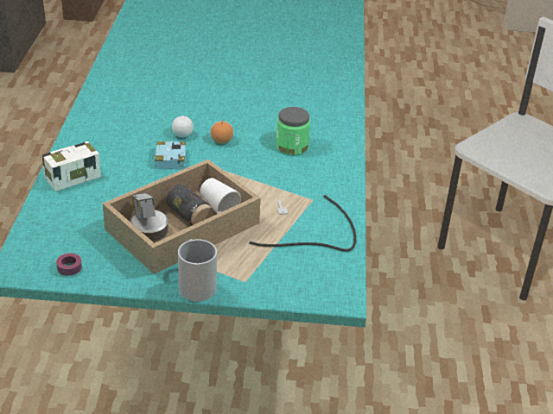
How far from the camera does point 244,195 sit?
214.8cm

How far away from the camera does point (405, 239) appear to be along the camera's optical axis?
3.58 meters

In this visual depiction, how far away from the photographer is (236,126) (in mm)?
2505

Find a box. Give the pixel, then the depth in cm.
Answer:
(143, 205), 204.7 cm

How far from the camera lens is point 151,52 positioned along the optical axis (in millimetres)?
2829

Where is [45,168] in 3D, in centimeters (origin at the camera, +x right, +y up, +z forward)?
(-56.5, 9.4, 223.8)

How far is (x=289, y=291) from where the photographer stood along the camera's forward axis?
197.8cm

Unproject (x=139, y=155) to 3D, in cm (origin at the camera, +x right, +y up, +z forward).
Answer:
(-35.4, 13.3, 236.9)

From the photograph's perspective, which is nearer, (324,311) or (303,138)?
(324,311)

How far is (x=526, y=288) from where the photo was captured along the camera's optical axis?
3.29 meters

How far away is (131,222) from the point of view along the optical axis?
82.04 inches

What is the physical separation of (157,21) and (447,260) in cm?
140.6

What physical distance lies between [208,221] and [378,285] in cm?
143.8

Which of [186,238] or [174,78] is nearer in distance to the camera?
[186,238]

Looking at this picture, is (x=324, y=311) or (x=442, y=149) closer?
(x=324, y=311)

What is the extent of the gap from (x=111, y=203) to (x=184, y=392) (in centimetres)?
102.3

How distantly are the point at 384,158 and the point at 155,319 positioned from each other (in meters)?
1.39

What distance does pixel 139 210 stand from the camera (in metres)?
2.04
